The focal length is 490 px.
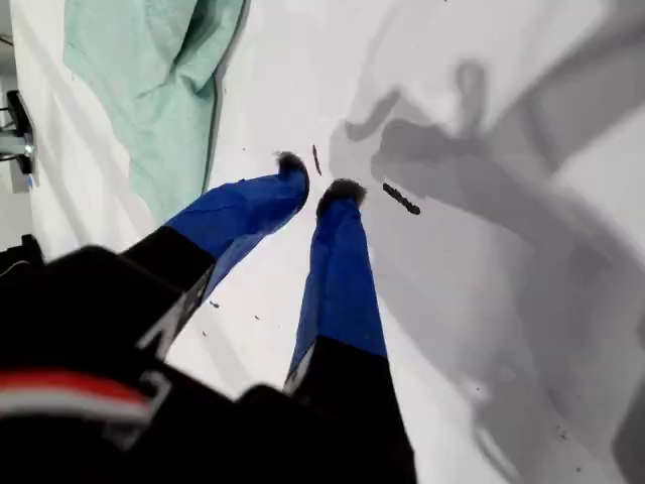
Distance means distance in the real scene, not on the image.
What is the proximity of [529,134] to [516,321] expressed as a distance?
0.195ft

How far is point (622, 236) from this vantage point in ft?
0.422

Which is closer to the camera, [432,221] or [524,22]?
[524,22]

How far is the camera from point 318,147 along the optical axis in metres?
0.208

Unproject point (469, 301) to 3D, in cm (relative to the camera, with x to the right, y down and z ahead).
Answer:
(5.2, 2.1, 17.2)

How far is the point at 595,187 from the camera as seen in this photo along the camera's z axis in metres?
0.130

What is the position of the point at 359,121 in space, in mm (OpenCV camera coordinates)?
(15, -46, 186)

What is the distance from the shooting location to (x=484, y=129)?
149 millimetres

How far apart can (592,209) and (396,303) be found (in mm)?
86

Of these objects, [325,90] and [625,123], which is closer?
[625,123]

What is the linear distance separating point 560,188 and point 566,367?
55mm

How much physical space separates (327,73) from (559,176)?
0.316 feet

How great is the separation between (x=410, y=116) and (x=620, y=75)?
6.4cm

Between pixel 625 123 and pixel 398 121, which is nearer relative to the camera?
pixel 625 123

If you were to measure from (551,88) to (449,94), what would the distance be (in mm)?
32

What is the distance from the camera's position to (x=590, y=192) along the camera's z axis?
13.1cm

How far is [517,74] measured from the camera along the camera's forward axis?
0.137 m

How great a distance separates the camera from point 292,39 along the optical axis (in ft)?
0.658

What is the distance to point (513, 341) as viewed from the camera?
16.2 centimetres

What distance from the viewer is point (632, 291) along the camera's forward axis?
0.428 feet

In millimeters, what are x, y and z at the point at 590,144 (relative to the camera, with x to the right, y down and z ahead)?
(69, -25, 128)
